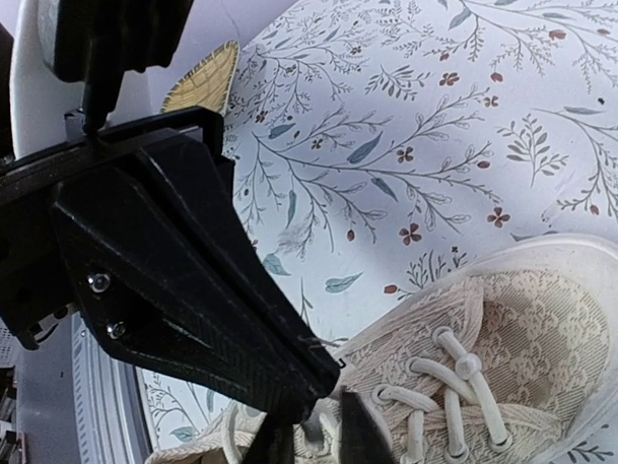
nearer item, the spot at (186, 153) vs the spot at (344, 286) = The spot at (186, 153).
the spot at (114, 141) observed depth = 100 mm.
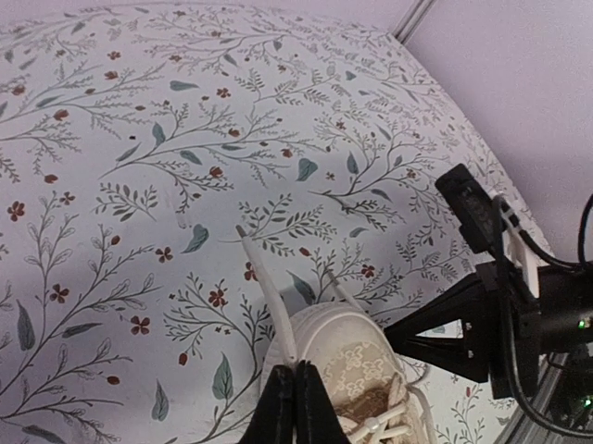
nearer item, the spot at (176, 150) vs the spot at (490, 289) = The spot at (490, 289).
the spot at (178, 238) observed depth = 225 mm.
